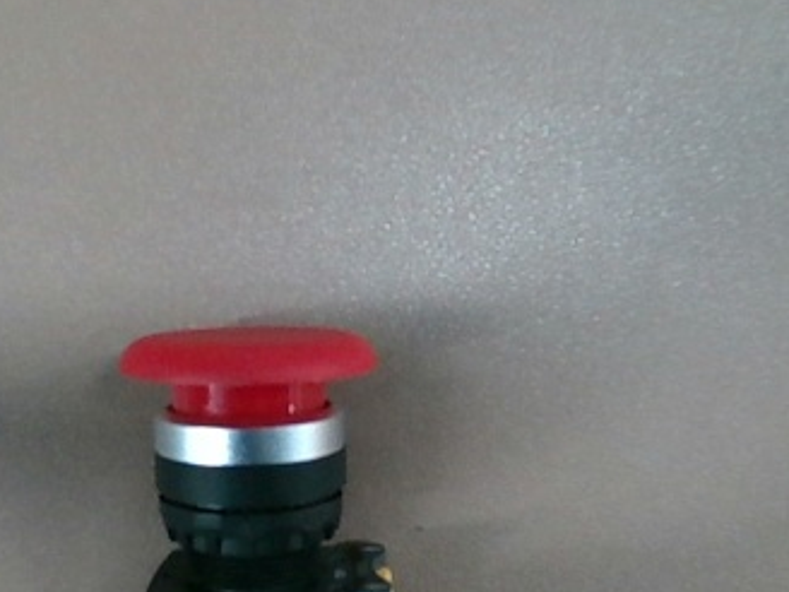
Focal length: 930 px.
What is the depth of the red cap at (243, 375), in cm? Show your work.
Real span: about 3.4 cm
Edge pixels: (133, 375), (359, 375)
Span in the image = 359 - 133 = 226 px
Depth = focal length * real span / span in the image = 930 * 3.4 / 226 = 14.0 cm
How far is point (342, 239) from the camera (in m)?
0.16
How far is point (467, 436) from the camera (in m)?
0.17
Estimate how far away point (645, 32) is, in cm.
16.1
